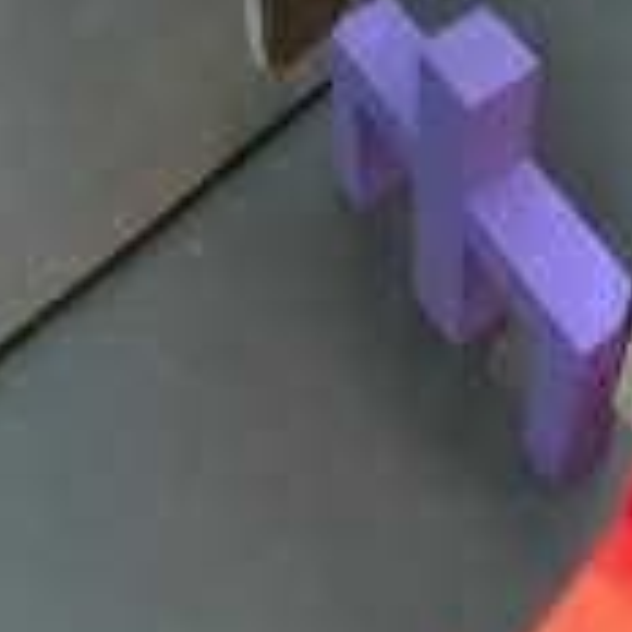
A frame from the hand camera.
(1) distance camera the spot at pixel (356, 542)
Use m. No need to be exact. Use a full sentence.
Solution: Along the camera's viewing axis, the spot at pixel (356, 542) is 0.32 meters out.
(2) Tell which is farther away: the spot at pixel (231, 329) or the spot at pixel (509, 247). Use a full sentence.
Solution: Of the spot at pixel (231, 329) and the spot at pixel (509, 247), the one with the larger depth is the spot at pixel (231, 329).
(3) please estimate depth for the spot at pixel (275, 89)
Use m. No need to be exact. Use a full sentence.
Solution: The camera depth at the spot at pixel (275, 89) is 0.42 meters.
(4) What's the camera's distance to the spot at pixel (111, 253) (m)? No need to be exact. Use a full sentence.
Solution: In camera coordinates, the spot at pixel (111, 253) has a depth of 0.38 meters.
